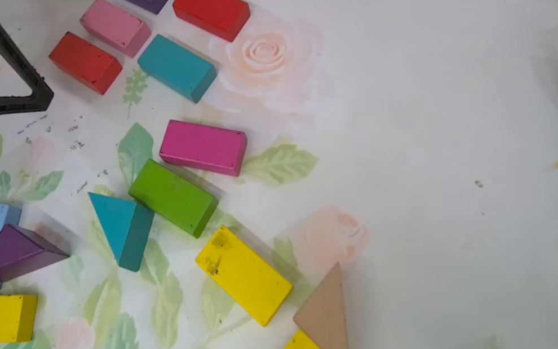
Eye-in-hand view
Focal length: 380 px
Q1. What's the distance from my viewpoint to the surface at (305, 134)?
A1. Depth: 28.2 cm.

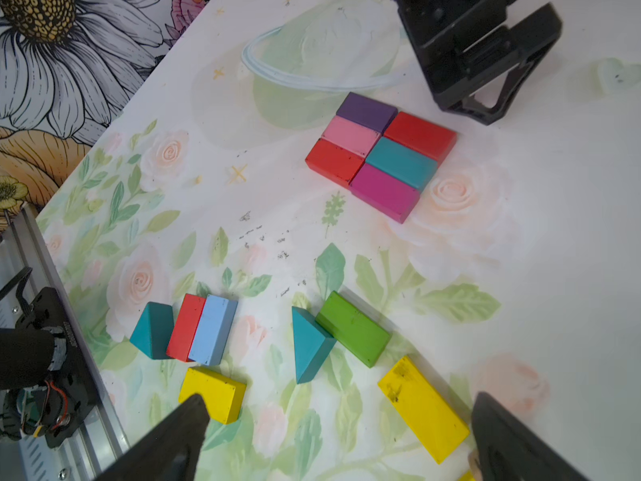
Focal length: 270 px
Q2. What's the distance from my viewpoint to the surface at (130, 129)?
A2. Depth: 46.3 cm.

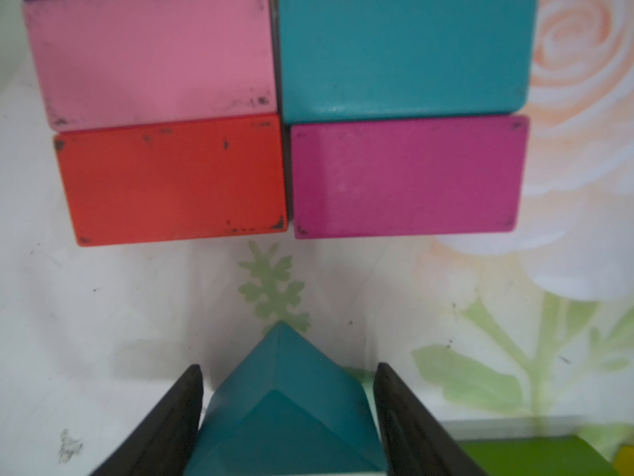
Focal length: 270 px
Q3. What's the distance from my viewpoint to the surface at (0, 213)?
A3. Depth: 8.1 cm.

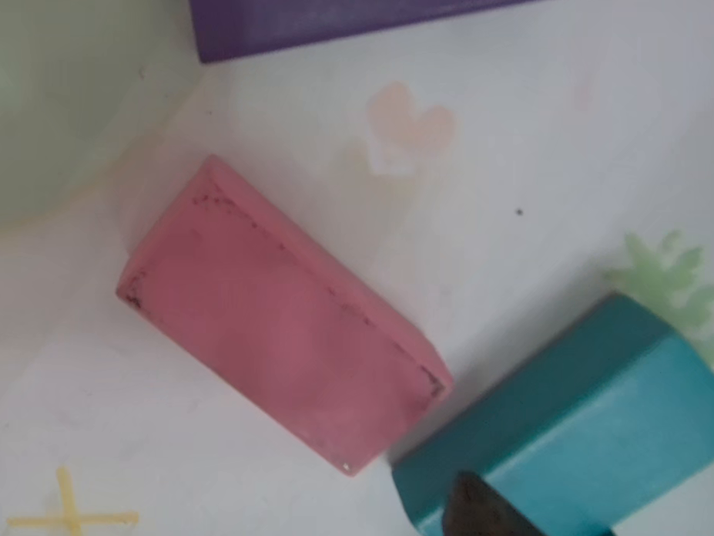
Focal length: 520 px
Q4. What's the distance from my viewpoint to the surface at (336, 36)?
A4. Depth: 8.1 cm.

